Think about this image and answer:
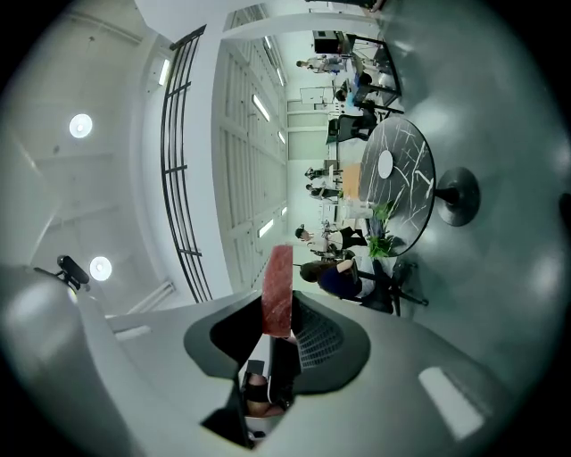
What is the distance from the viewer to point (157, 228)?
2645 millimetres

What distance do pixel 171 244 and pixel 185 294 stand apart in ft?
5.69

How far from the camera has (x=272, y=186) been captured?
17.048ft

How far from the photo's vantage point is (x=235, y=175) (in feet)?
8.57

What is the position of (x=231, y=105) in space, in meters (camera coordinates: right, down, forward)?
(-1.044, -2.435, 2.087)

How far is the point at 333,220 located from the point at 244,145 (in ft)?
17.85

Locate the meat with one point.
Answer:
(277,291)

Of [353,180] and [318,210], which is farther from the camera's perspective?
[318,210]

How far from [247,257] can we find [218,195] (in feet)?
6.71

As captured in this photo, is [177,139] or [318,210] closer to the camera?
[177,139]

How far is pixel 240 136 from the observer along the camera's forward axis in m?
2.47

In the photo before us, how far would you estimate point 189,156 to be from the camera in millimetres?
1583

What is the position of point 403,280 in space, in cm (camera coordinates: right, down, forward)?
(135.5, 61.5, 115.5)

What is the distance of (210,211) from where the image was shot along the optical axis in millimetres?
1788

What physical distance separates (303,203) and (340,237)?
4683 mm

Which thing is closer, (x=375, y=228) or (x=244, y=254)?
(x=375, y=228)

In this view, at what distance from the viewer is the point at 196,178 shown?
1664 mm

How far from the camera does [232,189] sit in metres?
2.56
